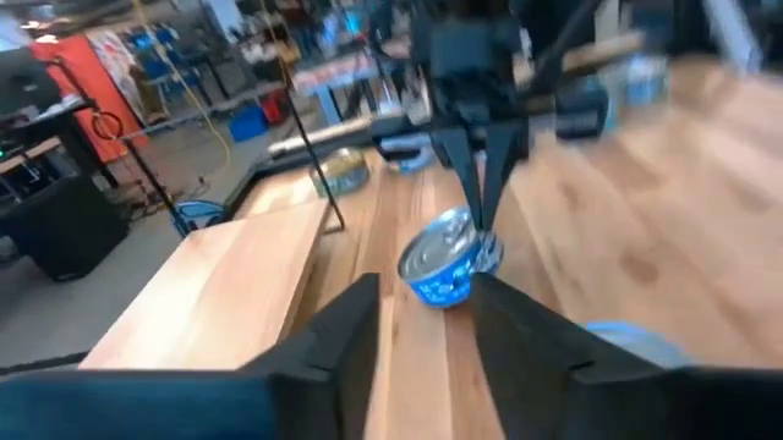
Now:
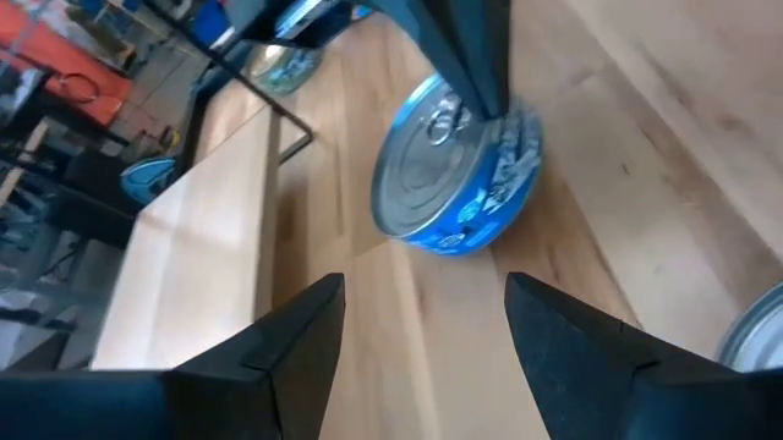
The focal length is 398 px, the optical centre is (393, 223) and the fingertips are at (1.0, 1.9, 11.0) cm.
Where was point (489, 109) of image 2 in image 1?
[483, 225]
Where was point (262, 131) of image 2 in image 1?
[320, 210]
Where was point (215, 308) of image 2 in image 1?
[255, 306]
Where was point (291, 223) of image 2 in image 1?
[312, 276]
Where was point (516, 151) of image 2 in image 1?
[489, 250]
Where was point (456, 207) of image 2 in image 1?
[454, 267]
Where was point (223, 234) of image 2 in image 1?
[270, 264]
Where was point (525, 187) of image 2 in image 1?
[490, 270]
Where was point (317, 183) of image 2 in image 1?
[338, 257]
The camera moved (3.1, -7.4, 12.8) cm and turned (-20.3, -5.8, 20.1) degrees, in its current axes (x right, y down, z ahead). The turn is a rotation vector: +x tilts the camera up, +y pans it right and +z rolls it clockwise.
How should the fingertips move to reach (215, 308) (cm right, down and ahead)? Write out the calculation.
Match in image 1: (255, 306)
Lens distortion: small
With the camera's turn undone = (255, 306) rotated by (20.3, 5.8, -20.1) degrees = (312, 199)
Shift in y = 199 − 308 = -109 px
Pixels from centre = 199 − 223 = -24 px
Depth = (focal length × move down − pixels from centre × move ahead) ÷ shift = (398 × (-7.4) − (-24) × 12.8) ÷ (-109) = (-2945.2 − (-307.2)) ÷ (-109) = -2638 ÷ (-109) = 24.2 cm
Right of the camera = (x − centre x) × depth ÷ focal length = (215 − 393) × 24.2 ÷ 398 = -10.8 cm
Down from the camera = (y − centre y) × depth ÷ focal length = (308 − 223) × 24.2 ÷ 398 = 5.2 cm
From the fingertips = (right, down, depth) − fingertips = (-10.8, 5.2, 24.2) − (1.0, 1.9, 11.0) = (-11.8, 3.3, 13.2) cm
Would closing now pinch that exact spot? no
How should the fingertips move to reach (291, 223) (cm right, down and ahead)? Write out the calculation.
Match in image 1: (312, 276)
Lens distortion: small
With the camera's turn undone = (312, 276) rotated by (20.3, 5.8, -20.1) degrees = (351, 154)
Shift in y = 154 − 223 = -69 px
Pixels from centre = 154 − 223 = -69 px
Depth = (focal length × move down − pixels from centre × move ahead) ÷ shift = (398 × (-7.4) − (-69) × 12.8) ÷ (-69) = (-2945.2 − (-883.2)) ÷ (-69) = -2062 ÷ (-69) = 29.9 cm
Right of the camera = (x − centre x) × depth ÷ focal length = (291 − 393) × 29.9 ÷ 398 = -7.7 cm
Down from the camera = (y − centre y) × depth ÷ focal length = (223 − 223) × 29.9 ÷ 398 = 0.0 cm
From the fingertips = (right, down, depth) − fingertips = (-7.7, 0.0, 29.9) − (1.0, 1.9, 11.0) = (-8.7, -1.9, 18.9) cm
Would closing now pinch that exact spot? no
